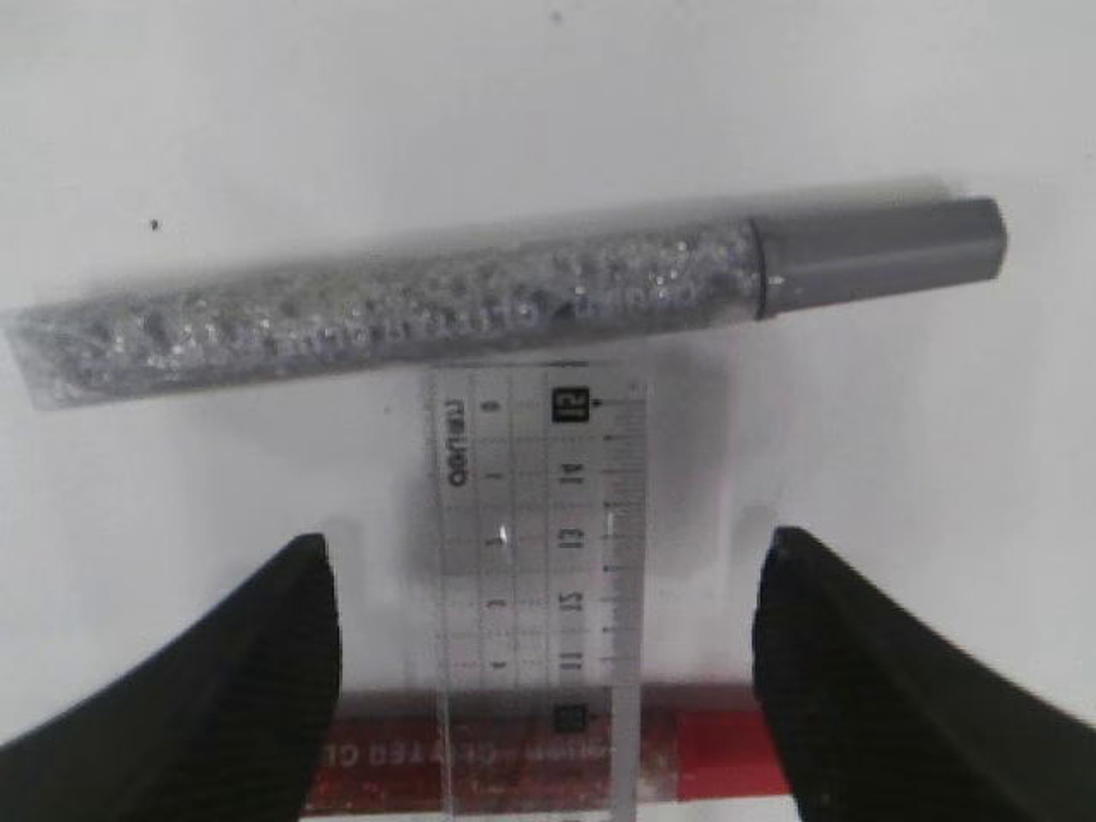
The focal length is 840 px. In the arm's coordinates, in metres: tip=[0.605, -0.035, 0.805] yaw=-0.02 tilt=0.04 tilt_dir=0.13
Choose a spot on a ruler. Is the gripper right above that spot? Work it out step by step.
Ruler: pixel (540, 516)
Going straight down, the gripper lands at: (544, 556)
Offset right in the picture ~ -0.001 m
Offset up in the picture ~ 0.008 m
Picture right, in the arm's axes = (cos(yaw), sin(yaw)) = (cos(-0.02), sin(-0.02)) = (1.000, -0.020)
Picture up, in the arm's axes = (-sin(yaw), cos(yaw)) = (0.020, 1.000)
Move = offset right * picture right + offset up * picture up = -0.001 * (1.000, -0.020) + 0.008 * (0.020, 1.000) = (-0.001, 0.008) m
New position = tip + move = (0.605, -0.035) + (-0.001, 0.008) = (0.604, -0.027) m
Length of the move = sqrt((-0.001)**2 + 0.008**2) = 0.008 m
Lined up (within 0.02 m)? 0.008 < 0.02, so yes
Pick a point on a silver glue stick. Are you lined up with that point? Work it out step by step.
Silver glue stick: pixel (430, 309)
Going straight down, the gripper lands at: (544, 556)
Offset right in the picture ~ -0.015 m
Offset up in the picture ~ 0.037 m
Picture right, in the arm's axes = (cos(yaw), sin(yaw)) = (cos(-0.02), sin(-0.02)) = (1.000, -0.020)
Picture up, in the arm's axes = (-sin(yaw), cos(yaw)) = (0.020, 1.000)
Move = offset right * picture right + offset up * picture up = -0.015 * (1.000, -0.020) + 0.037 * (0.020, 1.000) = (-0.014, 0.037) m
New position = tip + move = (0.605, -0.035) + (-0.014, 0.037) = (0.591, 0.002) m
Length of the move = sqrt((-0.014)**2 + 0.037**2) = 0.040 m
Lined up (within 0.02 m)? 0.040 >= 0.02, so no
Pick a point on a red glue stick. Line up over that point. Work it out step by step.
Red glue stick: pixel (516, 761)
Going straight down, the gripper lands at: (544, 556)
Offset right in the picture ~ -0.004 m
Offset up in the picture ~ -0.036 m
Picture right, in the arm's axes = (cos(yaw), sin(yaw)) = (cos(-0.02), sin(-0.02)) = (1.000, -0.020)
Picture up, in the arm's axes = (-sin(yaw), cos(yaw)) = (0.020, 1.000)
Move = offset right * picture right + offset up * picture up = -0.004 * (1.000, -0.020) + (-0.036) * (0.020, 1.000) = (-0.005, -0.036) m
New position = tip + move = (0.605, -0.035) + (-0.005, -0.036) = (0.600, -0.071) m
Length of the move = sqrt((-0.005)**2 + (-0.036)**2) = 0.036 m
Lined up before the move (within 0.02 m)? 0.036 >= 0.02, so no
